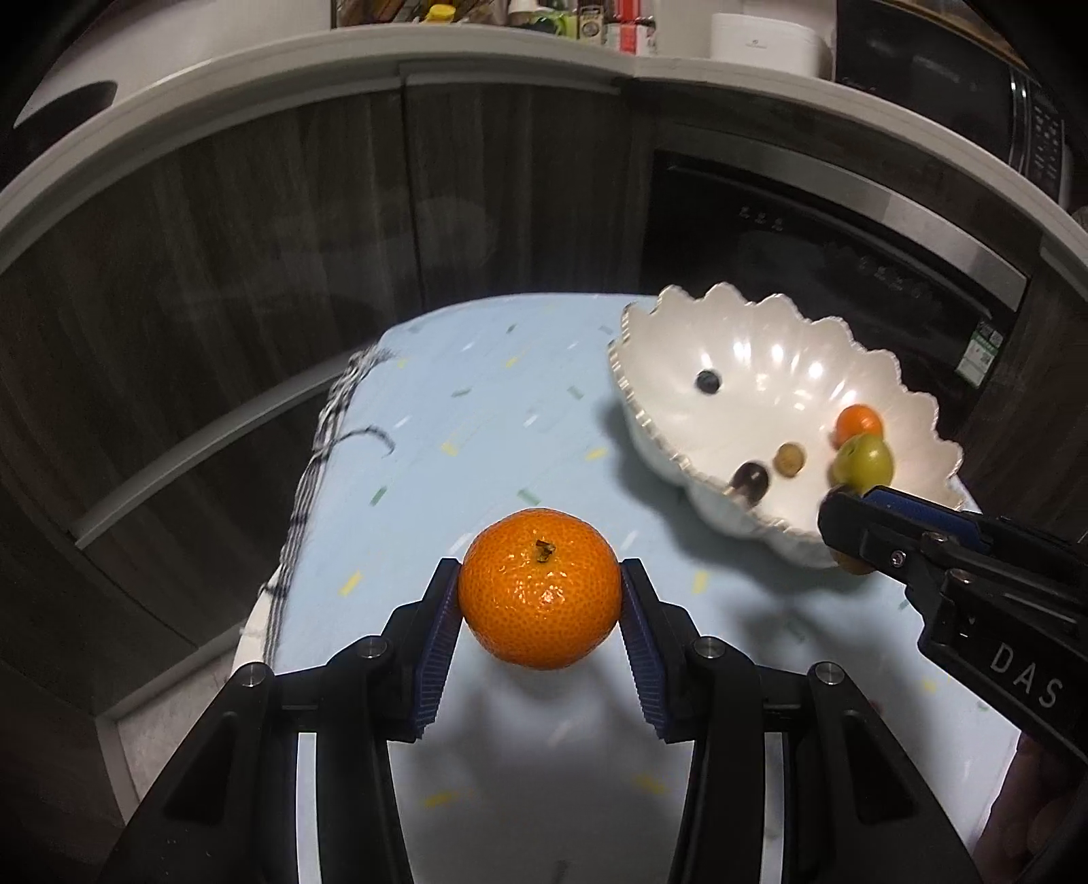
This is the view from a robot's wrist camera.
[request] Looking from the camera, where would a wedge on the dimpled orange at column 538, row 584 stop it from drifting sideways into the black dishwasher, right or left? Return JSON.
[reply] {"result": "right"}
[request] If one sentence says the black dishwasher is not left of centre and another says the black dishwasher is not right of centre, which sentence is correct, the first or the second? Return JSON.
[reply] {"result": "the first"}
